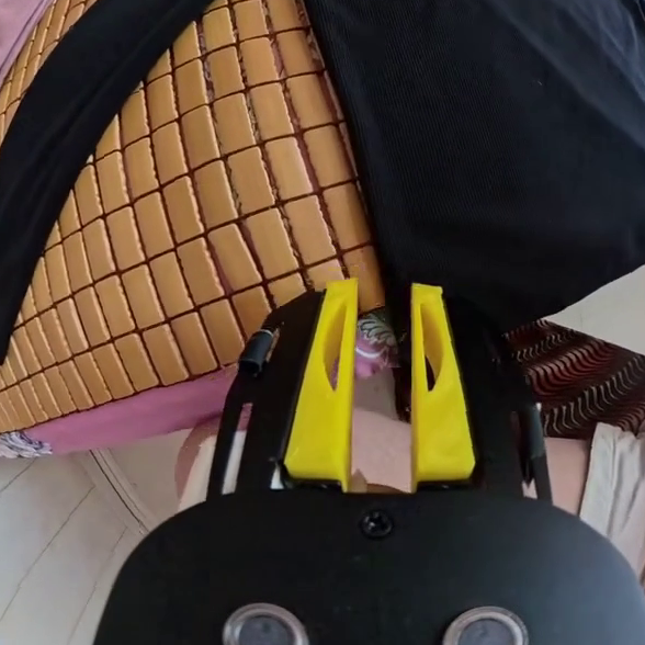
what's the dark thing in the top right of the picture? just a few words black ribbed fabric
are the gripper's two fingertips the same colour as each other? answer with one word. yes
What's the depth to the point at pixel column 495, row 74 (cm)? 15.1 centimetres
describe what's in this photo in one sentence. a black gripper with yellow fingers is reaching toward some black fabric lying over a tan mat made of small rectangular tiles, with pink cloth underneath and a pale floor below.
